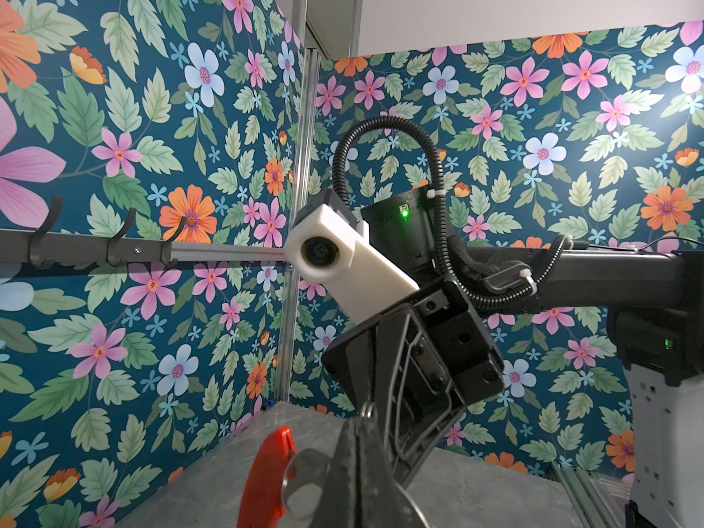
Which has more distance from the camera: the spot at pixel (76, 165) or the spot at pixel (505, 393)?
spot at pixel (505, 393)
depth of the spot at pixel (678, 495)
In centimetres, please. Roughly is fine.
33
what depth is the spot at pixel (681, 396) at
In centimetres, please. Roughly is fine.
32
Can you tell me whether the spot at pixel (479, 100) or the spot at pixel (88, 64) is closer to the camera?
spot at pixel (88, 64)
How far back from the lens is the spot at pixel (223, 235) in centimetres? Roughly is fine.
63
